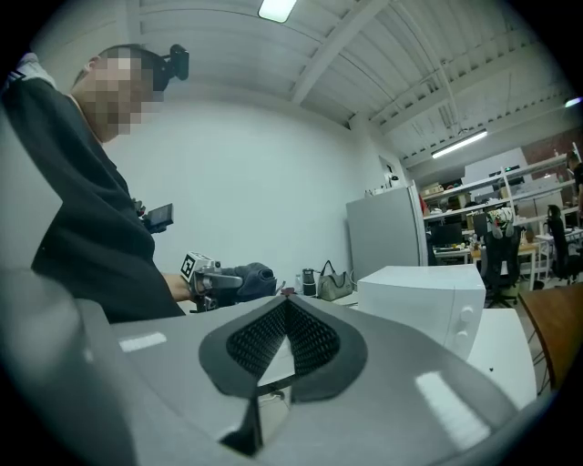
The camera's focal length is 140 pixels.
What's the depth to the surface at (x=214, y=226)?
It's about 78.1 cm away.
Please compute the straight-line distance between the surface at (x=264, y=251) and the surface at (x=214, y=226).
Just about 35.5 cm.
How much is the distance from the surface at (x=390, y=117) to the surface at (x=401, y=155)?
approx 125.4 cm
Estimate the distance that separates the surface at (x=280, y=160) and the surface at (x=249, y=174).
Roughly 29.1 cm in a straight line.
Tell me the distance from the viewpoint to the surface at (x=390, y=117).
141.2 cm.
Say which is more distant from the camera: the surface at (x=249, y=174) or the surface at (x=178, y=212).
Looks like the surface at (x=249, y=174).
